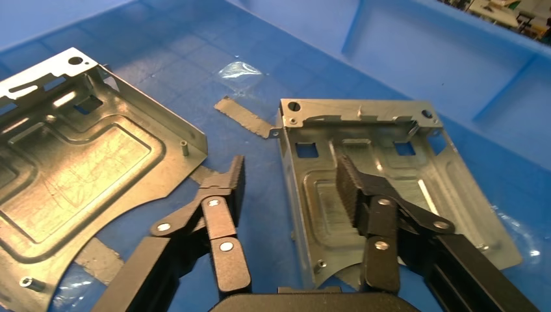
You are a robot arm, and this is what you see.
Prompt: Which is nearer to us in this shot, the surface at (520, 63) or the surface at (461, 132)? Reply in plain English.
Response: It's the surface at (520, 63).

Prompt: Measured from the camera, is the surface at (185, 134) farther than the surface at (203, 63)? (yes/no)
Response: No.

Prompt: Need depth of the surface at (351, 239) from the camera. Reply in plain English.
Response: Roughly 6.7 in from the viewpoint.

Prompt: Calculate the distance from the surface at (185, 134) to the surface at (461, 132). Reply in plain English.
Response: Approximately 9.7 in.

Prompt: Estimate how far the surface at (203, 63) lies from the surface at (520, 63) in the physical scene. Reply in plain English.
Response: approx 10.4 in

